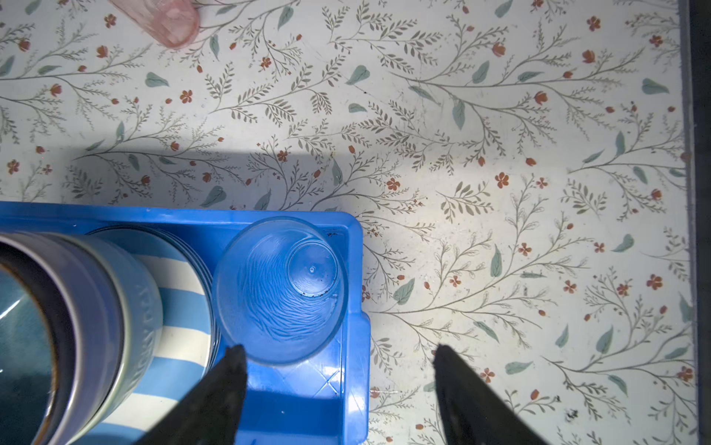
Pointing the fingers straight at the translucent pink tumbler calls for a shift of 18.8 cm left and 14.6 cm up.
The side-to-side move that centers the gripper on the blue-white striped plate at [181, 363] is 15.8 cm left.
The approach-axis offset between the TCP and the blue-white striped plate is 10.0 cm.
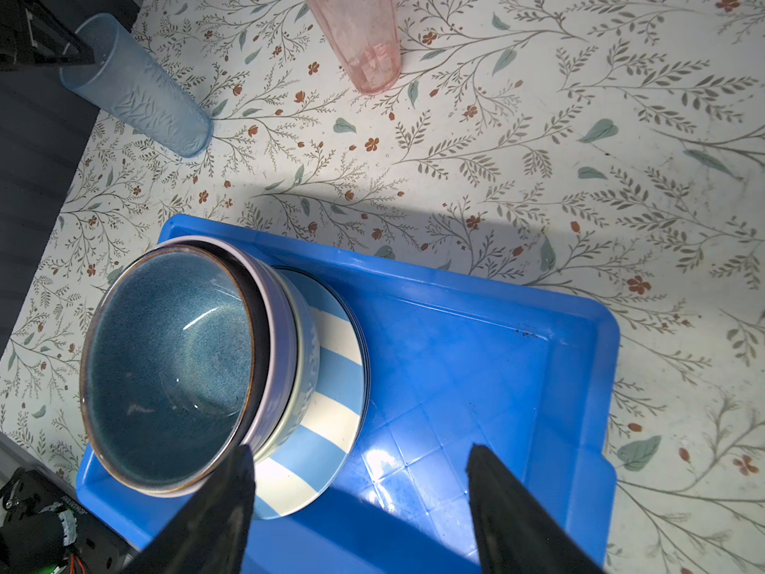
Pointing the fingers straight at the blue-white striped plate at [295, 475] calls for a shift of 5.4 cm left and 16.7 cm down.
The side-to-side move that centers the gripper on the pink tumbler is 0.2 cm left.
The approach-axis offset between the TCP and the blue-white striped plate is 10.8 cm.
